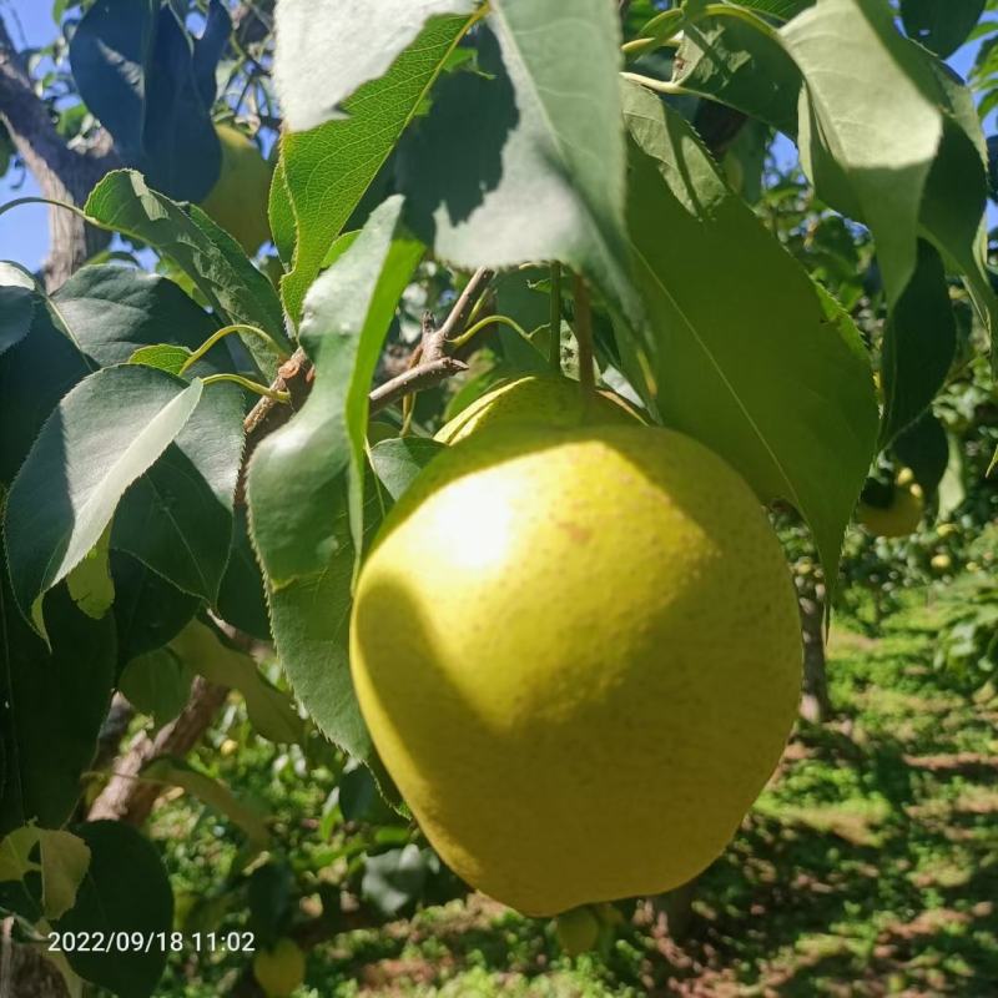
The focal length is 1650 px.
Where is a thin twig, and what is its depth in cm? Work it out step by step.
Position in the image: (436, 348)
Edges: (373, 414), (494, 273)
Apparent size = sqrt((494 - 373)^2 + (414 - 273)^2) = 186 px
Actual size ≈ 4.4 cm
Distance = focal length * actual size / apparent size = 1650 * 4.4 / 186 = 39.0 cm
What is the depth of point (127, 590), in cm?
44.7
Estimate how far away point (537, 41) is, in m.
0.273
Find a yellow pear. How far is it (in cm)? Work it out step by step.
Position in the image: (579, 660)
Edges: (579, 428), (579, 903)
Apparent size = 903 - 428 = 475 px
Actual size ≈ 8.2 cm
Distance = focal length * actual size / apparent size = 1650 * 8.2 / 475 = 28.5 cm
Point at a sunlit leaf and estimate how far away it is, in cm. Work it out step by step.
Position in the image: (745, 332)
Edges: (625, 89), (835, 575)
Apparent size = sqrt((835 - 625)^2 + (575 - 89)^2) = 529 px
Actual size ≈ 10.5 cm
Distance = focal length * actual size / apparent size = 1650 * 10.5 / 529 = 32.8 cm
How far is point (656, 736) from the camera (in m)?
0.278
